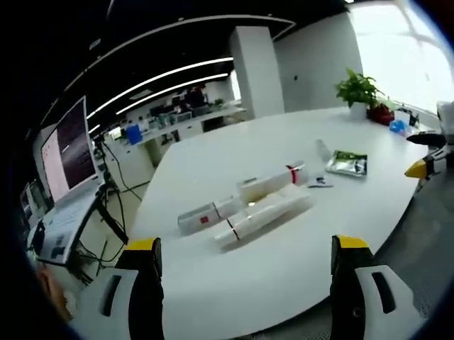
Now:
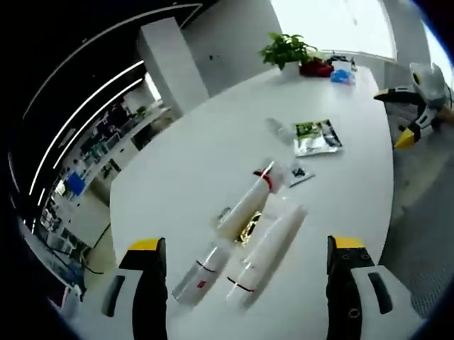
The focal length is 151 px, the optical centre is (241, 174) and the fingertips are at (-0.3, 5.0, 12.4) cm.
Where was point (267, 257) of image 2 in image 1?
[265, 217]
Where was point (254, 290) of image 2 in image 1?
[240, 239]
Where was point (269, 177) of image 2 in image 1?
[295, 173]
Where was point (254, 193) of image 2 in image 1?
[279, 178]
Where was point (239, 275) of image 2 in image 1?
[237, 223]
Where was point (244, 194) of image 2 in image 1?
[271, 175]
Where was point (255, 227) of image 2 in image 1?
[267, 197]
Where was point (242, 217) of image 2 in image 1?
[263, 189]
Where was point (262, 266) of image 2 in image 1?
[258, 222]
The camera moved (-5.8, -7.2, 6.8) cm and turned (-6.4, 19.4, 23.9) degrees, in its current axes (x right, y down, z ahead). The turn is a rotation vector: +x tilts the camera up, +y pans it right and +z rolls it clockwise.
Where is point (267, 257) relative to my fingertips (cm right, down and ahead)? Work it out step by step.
Match in image 1: (265, 217)
Lens distortion: too large to triangulate
Depth ~ 17.7 cm
Right of the camera ~ 3.5 cm
Down from the camera ~ 11.1 cm
Offset = (right, down, depth) - fingertips = (3.5, 11.1, 17.7) - (-0.3, 5.0, 12.4) = (3.8, 6.1, 5.3) cm
Between the fingers? no
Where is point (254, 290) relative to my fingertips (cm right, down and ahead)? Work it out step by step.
Match in image 1: (240, 239)
Lens distortion: too large to triangulate
Depth ~ 16.3 cm
Right of the camera ~ 1.8 cm
Down from the camera ~ 16.2 cm
Offset = (right, down, depth) - fingertips = (1.8, 16.2, 16.3) - (-0.3, 5.0, 12.4) = (2.1, 11.2, 3.9) cm
Between the fingers? no
